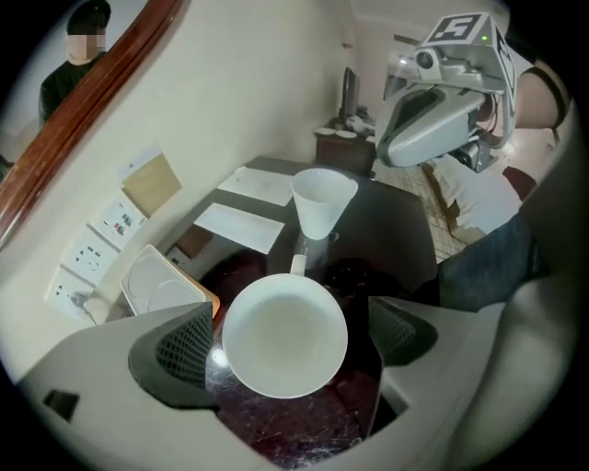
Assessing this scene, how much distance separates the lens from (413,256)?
8.27 inches

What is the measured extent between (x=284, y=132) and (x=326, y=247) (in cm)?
61.3

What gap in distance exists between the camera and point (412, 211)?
10.97 inches

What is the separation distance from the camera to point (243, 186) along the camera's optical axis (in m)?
0.34

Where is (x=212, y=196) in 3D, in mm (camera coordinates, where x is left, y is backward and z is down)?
(208, -327, -95)

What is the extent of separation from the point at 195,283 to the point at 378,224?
0.34m

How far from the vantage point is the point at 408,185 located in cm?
162.6

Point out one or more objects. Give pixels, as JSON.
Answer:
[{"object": "small white ceramic cup", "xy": [281, 323]}]

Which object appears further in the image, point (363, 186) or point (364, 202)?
point (363, 186)

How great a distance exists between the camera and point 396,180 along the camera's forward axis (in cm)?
167.9

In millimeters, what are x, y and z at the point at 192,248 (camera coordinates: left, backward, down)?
(190, -233, 31)

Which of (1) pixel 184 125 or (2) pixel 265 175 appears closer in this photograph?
(1) pixel 184 125

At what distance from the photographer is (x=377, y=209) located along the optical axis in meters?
0.28

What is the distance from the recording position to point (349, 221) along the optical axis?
26.4 cm

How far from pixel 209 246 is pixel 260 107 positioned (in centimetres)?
49.1

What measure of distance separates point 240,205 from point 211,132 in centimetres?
21.8

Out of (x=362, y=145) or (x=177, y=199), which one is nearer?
(x=177, y=199)

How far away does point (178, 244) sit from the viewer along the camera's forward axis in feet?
0.79
